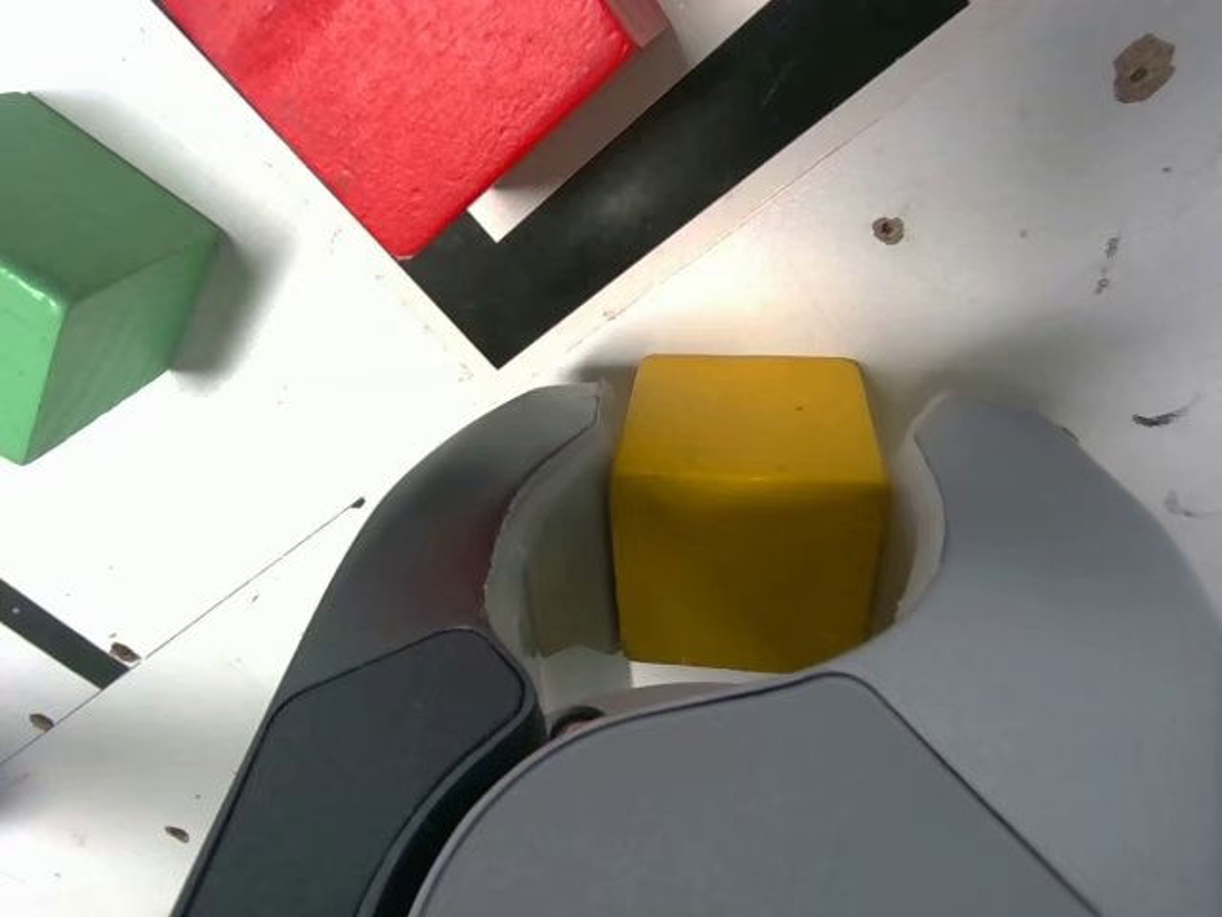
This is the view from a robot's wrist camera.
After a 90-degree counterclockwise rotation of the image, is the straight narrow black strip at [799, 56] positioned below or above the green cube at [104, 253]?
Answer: Above
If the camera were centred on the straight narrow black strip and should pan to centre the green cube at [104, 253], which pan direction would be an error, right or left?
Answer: Right
